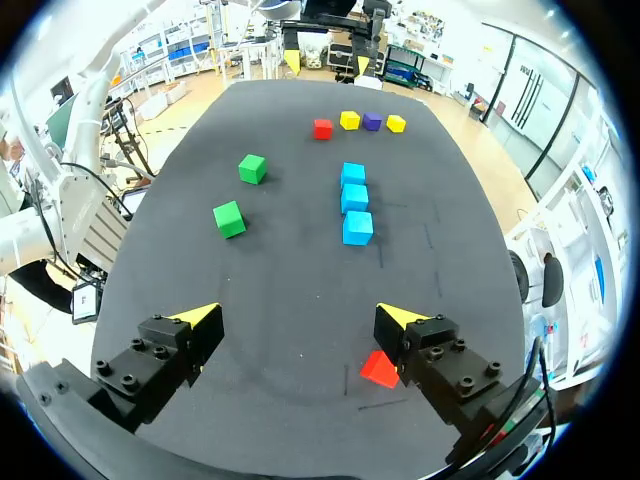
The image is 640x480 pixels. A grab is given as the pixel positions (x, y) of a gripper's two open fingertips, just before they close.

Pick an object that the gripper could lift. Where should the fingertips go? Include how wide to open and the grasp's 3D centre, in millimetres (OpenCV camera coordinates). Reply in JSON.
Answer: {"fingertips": [[334, 231], [374, 233]], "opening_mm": 52, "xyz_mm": [61, -1, 260]}

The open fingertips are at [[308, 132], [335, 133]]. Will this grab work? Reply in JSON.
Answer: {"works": true}

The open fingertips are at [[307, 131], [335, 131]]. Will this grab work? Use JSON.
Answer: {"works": true}

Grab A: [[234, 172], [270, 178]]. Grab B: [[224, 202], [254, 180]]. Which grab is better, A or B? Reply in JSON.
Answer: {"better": "A", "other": "finger_hits_object"}

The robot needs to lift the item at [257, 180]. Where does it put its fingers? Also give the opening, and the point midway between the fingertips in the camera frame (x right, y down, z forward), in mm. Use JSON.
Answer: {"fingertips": [[240, 183], [269, 165]], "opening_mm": 56, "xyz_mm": [-77, -90, 306]}

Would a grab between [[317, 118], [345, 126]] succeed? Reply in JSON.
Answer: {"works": false, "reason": "finger_hits_object"}

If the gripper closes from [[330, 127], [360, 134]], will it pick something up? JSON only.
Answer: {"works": false, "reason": "misses"}

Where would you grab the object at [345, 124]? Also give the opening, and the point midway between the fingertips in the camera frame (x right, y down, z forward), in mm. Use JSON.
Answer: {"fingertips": [[337, 123], [360, 123]], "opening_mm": 54, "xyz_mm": [92, -235, 403]}

